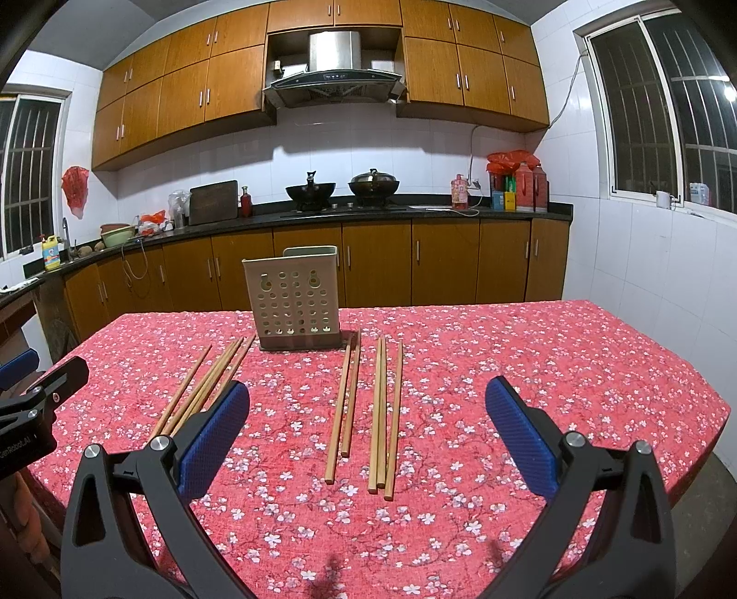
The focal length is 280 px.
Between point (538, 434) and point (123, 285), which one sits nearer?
point (538, 434)

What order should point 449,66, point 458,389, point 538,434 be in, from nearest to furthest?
point 538,434 < point 458,389 < point 449,66

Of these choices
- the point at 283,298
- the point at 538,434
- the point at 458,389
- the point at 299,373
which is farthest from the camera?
the point at 283,298

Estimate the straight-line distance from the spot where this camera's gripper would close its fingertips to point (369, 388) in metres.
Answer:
0.207

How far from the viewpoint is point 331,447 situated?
0.236 m

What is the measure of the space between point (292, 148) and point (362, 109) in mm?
583

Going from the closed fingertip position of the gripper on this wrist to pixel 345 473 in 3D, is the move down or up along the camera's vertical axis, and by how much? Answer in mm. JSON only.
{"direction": "down", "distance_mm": 111}

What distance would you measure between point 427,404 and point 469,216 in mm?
1427

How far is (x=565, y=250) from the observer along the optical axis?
1.610 m

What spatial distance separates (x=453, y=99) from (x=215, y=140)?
173.5 centimetres

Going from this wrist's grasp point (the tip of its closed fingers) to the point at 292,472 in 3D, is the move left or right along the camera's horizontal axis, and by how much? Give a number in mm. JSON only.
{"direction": "left", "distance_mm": 66}

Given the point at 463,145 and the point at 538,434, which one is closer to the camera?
the point at 538,434

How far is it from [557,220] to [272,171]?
2.012 meters

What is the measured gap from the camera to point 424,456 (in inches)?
8.78

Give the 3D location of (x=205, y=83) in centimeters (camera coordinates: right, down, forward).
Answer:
(-107.2, -142.7, 123.2)

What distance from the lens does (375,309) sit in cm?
55.6

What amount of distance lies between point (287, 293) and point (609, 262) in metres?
1.801

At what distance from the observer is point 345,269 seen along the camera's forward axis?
1542mm

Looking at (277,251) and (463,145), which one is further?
(463,145)

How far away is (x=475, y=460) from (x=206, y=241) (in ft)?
5.366

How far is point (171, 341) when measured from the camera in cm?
42.9

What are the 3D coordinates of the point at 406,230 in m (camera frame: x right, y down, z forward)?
(0.210, -0.370, 1.496)

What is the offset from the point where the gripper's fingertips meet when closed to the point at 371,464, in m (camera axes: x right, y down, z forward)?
(0.002, 0.105, 0.086)

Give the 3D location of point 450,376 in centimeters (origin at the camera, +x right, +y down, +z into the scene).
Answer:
(10.3, 9.7, 33.8)

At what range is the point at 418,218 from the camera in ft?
4.853

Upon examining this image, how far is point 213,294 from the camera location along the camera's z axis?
4.968ft

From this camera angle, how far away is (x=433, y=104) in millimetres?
1485
